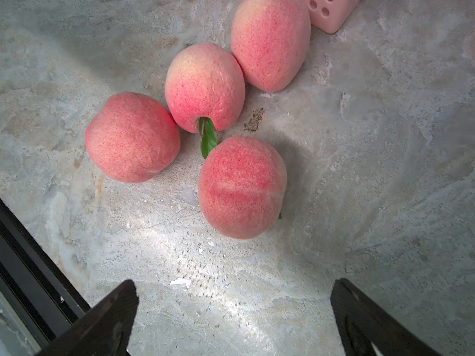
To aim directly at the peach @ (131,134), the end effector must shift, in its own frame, up.
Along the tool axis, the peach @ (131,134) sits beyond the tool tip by 3.7 in.
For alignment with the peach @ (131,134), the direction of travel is left.
